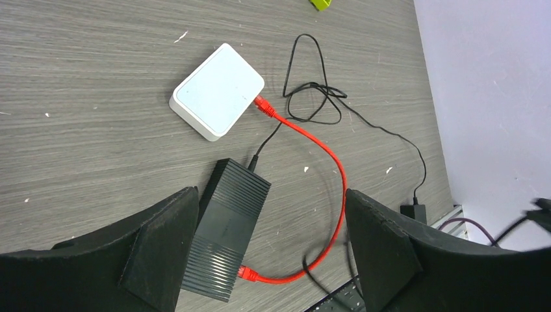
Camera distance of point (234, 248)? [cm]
30.4
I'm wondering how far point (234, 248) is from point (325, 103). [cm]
28.0
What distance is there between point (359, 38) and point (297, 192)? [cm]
35.4
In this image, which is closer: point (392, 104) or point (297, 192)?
point (297, 192)
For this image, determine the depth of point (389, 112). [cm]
59.6
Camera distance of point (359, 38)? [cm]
55.8
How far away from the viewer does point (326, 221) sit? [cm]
43.4
